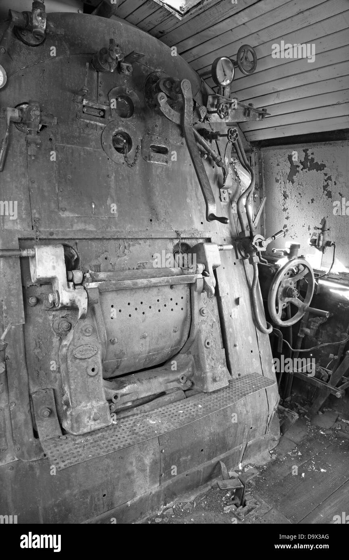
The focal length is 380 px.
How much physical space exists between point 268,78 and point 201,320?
260 centimetres

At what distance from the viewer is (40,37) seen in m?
2.35

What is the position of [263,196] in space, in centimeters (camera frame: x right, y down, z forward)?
(120, -112, 510)

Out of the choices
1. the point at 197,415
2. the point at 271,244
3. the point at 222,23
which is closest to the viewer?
the point at 197,415

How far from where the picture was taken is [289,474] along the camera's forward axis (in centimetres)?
305

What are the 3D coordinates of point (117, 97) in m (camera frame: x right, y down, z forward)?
(-0.41, -1.34, 2.78)

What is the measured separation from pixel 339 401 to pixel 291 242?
2.04m

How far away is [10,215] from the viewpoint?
2281 mm

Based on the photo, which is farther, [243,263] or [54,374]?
[243,263]

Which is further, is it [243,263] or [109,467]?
[243,263]

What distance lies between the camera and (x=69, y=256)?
248 cm

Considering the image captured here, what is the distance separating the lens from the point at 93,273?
8.05ft

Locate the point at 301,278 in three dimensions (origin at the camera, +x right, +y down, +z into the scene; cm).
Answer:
(126, -1, 378)

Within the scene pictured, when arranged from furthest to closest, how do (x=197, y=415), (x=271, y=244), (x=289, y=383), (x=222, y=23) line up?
1. (x=271, y=244)
2. (x=289, y=383)
3. (x=222, y=23)
4. (x=197, y=415)

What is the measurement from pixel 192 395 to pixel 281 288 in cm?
132

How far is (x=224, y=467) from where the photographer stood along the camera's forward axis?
9.14ft

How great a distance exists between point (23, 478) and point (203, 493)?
51.1 inches

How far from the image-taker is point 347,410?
3.64 metres

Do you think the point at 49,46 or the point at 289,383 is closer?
the point at 49,46

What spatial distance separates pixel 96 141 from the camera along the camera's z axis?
2652 millimetres

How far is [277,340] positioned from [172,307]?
1763mm

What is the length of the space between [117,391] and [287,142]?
3.55 m

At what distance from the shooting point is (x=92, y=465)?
2229 mm
